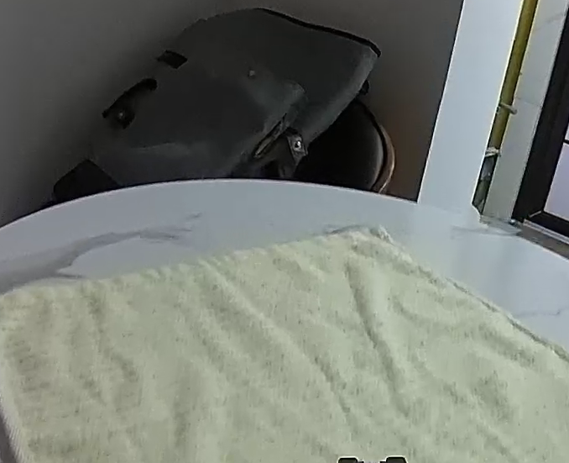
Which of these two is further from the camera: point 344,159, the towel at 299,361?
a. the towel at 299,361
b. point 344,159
b
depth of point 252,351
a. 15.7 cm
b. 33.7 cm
b
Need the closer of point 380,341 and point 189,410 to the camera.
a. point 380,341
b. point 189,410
b
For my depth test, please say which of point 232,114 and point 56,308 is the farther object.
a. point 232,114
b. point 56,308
a
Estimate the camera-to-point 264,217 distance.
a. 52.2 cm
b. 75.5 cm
a
